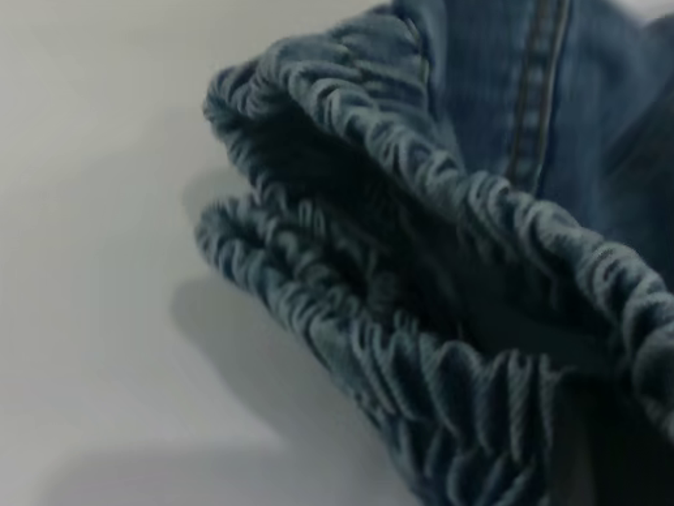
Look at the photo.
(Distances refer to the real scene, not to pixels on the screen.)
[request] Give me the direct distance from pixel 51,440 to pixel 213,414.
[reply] 4.8 cm
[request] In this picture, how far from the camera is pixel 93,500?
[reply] 23.8 cm
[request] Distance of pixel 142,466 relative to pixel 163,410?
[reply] 1.8 cm
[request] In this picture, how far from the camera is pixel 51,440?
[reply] 24.2 cm
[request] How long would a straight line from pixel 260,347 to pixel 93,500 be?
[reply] 6.8 cm
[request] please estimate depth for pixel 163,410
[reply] 25.2 cm
